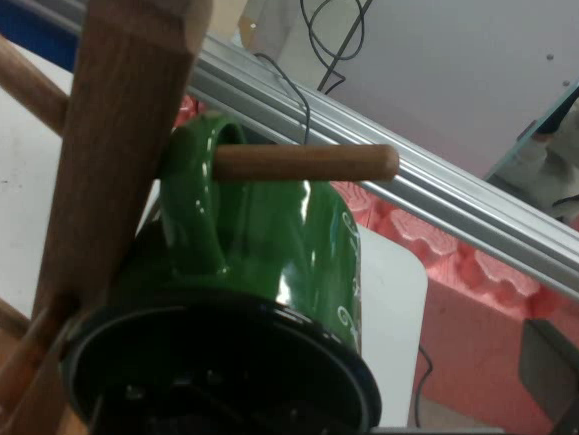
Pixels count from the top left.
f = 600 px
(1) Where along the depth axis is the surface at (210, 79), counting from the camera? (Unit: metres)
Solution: 0.688 m
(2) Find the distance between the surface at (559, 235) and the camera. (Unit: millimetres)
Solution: 798 mm
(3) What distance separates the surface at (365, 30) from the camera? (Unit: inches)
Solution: 32.7 in
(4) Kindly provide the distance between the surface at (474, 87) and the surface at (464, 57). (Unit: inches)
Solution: 1.9 in
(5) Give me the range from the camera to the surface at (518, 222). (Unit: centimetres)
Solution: 77.8 cm
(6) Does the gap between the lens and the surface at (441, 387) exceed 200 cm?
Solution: No
